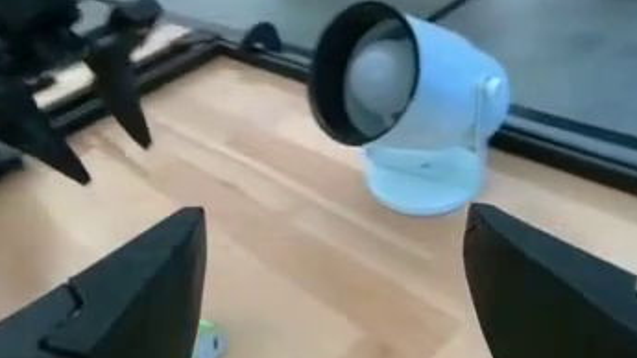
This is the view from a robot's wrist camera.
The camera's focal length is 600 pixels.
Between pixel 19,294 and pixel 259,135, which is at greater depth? Pixel 259,135
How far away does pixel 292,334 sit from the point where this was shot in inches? 17.6 in
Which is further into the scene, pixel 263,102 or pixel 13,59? Pixel 263,102
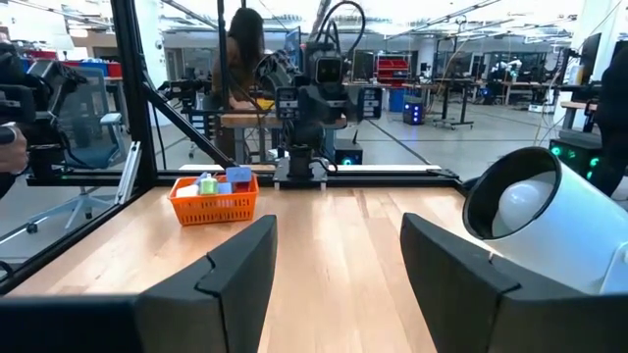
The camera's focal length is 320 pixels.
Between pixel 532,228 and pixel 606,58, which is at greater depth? Pixel 606,58
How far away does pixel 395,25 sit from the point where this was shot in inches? 200.3 in
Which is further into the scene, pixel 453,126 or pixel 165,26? Pixel 453,126
